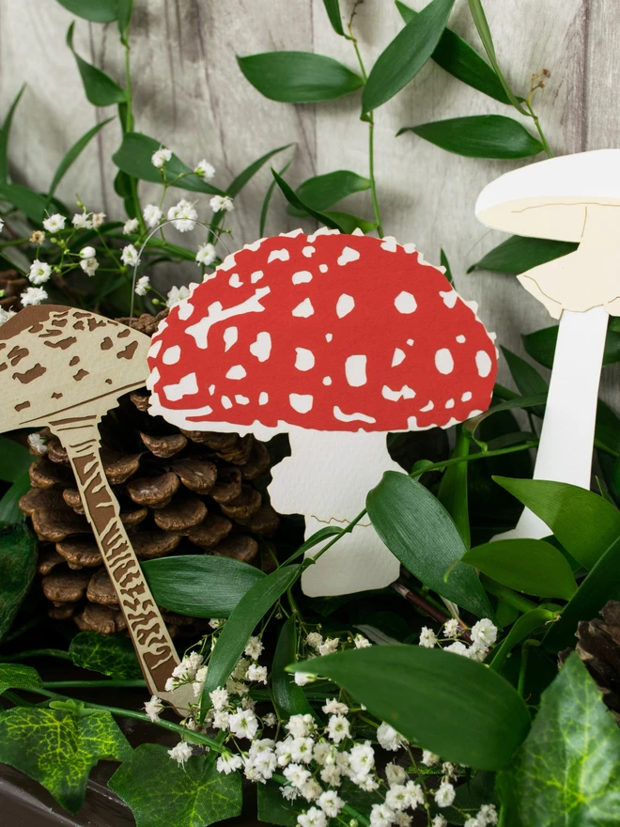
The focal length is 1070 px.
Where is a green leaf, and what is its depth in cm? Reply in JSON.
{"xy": [427, 693], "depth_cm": 29.1}
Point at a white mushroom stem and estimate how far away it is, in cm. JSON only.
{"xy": [568, 410], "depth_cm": 38.9}
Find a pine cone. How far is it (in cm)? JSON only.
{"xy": [152, 506], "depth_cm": 39.4}
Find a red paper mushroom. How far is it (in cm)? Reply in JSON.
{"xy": [323, 373], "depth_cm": 38.1}
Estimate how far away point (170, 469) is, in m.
0.404
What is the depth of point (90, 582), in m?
0.405
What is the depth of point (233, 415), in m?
0.385
